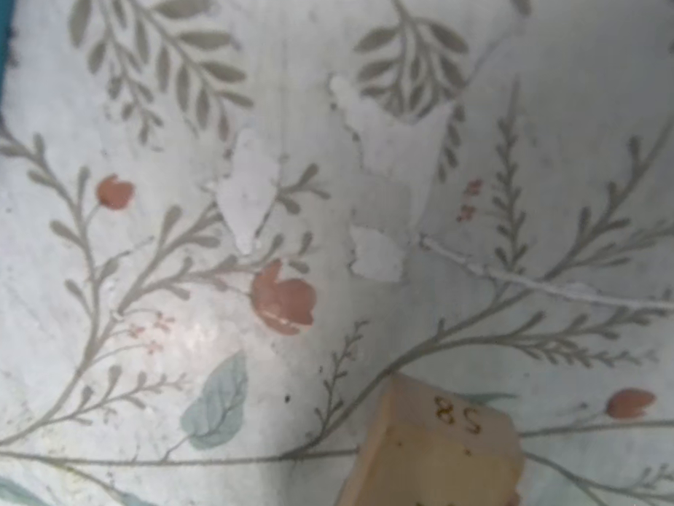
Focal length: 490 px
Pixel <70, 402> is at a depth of 4 inches.
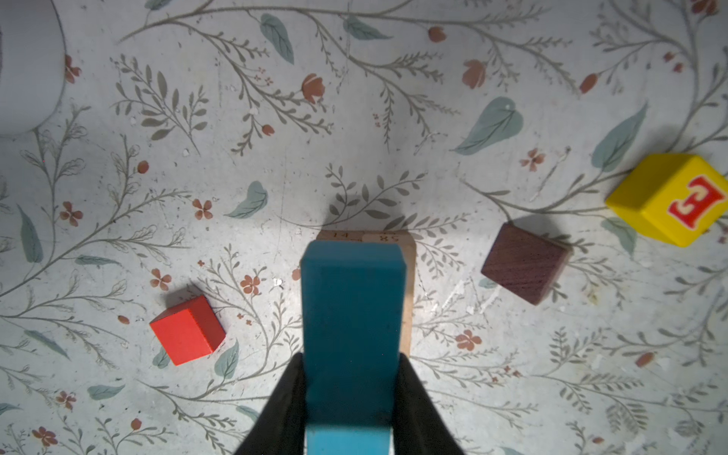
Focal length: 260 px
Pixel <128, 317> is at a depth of 7 inches.
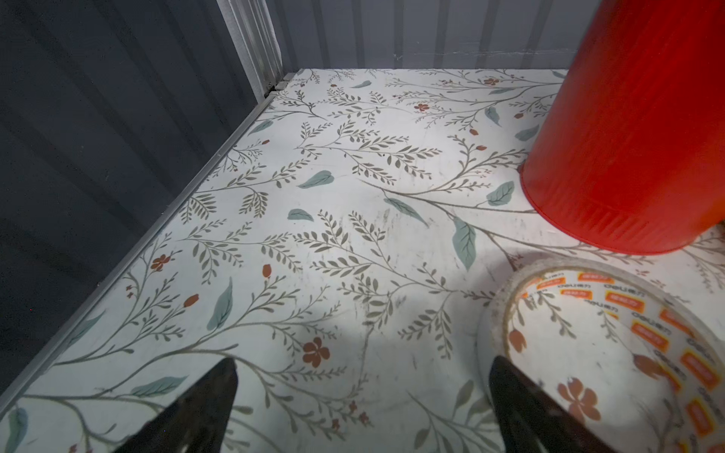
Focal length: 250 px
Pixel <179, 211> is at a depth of 9 inches.
